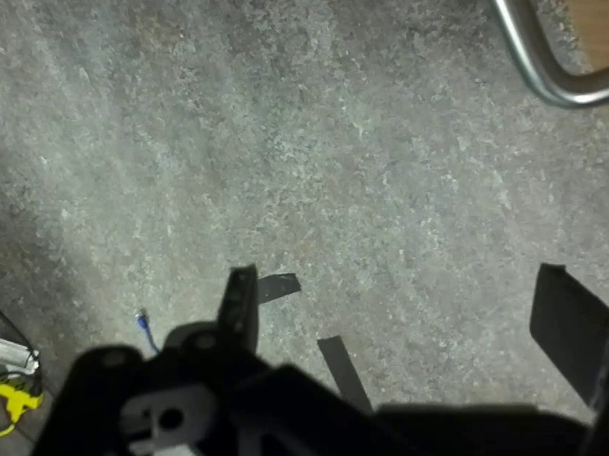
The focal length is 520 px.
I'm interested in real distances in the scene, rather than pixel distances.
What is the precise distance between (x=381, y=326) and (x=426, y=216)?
239mm

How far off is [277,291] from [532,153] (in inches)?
20.65

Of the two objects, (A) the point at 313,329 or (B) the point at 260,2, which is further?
(A) the point at 313,329

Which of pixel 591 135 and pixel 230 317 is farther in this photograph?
pixel 591 135

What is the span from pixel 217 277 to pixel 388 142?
1.420 ft

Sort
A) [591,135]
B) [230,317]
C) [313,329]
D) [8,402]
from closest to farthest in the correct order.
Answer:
1. [230,317]
2. [591,135]
3. [313,329]
4. [8,402]

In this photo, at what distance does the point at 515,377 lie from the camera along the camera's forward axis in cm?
99.3

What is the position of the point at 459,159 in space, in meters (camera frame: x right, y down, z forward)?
(0.261, -0.117, 0.893)

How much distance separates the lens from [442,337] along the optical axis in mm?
1004

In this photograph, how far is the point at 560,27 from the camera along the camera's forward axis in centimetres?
81.6

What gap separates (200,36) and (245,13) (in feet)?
0.298

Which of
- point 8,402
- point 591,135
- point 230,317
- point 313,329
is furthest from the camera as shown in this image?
point 8,402

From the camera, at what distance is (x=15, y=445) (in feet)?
4.543

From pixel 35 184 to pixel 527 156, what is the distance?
952 millimetres

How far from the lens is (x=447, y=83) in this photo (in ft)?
2.826

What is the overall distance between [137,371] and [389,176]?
0.847 m

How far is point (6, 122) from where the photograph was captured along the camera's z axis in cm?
104.8

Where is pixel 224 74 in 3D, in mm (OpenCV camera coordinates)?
(-142, -272, 922)

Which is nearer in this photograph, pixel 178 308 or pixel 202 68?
pixel 202 68

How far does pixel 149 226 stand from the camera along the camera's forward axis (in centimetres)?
105.2

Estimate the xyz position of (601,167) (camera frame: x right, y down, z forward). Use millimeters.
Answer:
(481, -98, 862)

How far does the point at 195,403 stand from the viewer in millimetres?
113

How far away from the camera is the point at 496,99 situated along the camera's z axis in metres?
0.856
